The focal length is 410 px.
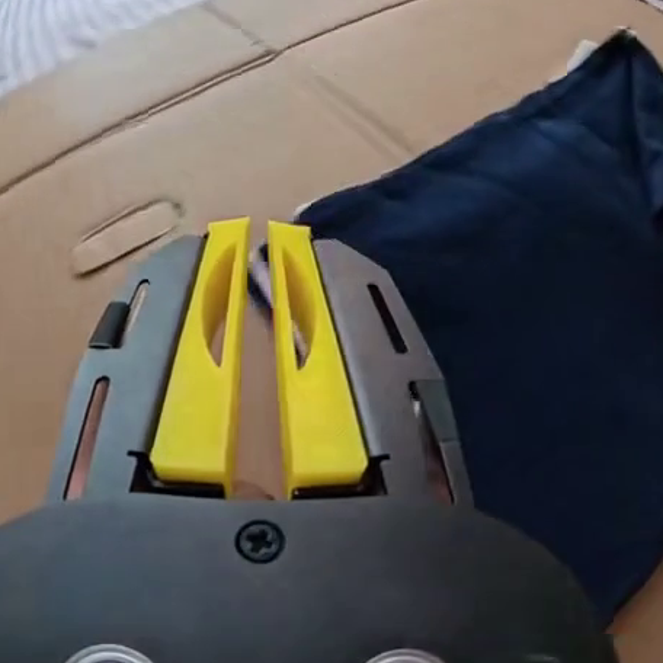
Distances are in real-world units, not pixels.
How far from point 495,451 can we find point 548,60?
57.0 centimetres

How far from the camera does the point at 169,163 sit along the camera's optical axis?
17.43 inches

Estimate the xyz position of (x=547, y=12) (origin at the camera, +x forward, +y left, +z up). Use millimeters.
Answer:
(571, -450, 554)

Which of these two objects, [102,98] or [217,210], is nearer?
[217,210]

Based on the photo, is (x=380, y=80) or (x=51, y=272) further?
(x=380, y=80)

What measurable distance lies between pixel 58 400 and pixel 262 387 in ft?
0.64

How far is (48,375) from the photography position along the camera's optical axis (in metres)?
0.34

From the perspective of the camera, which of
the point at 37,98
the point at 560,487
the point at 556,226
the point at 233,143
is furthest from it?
the point at 37,98

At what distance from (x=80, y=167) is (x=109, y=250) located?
0.17m

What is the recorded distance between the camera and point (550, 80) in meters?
0.48

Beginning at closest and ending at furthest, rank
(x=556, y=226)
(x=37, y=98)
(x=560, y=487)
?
1. (x=560, y=487)
2. (x=556, y=226)
3. (x=37, y=98)

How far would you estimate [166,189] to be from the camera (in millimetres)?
426

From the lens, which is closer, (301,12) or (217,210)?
(217,210)

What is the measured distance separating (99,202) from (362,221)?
12.53 inches

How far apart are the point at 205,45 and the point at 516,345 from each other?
644mm

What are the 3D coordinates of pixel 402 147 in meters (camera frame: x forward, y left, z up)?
(0.436, -0.087, 0.204)

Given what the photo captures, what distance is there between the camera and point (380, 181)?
0.39 m

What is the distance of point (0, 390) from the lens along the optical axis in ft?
1.09

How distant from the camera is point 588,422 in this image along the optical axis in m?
0.31

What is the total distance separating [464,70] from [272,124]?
0.964 ft

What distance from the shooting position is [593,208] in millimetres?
378

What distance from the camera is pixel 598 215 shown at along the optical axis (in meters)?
0.37

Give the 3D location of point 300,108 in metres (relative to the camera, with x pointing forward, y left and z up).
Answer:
(0.471, 0.033, 0.283)
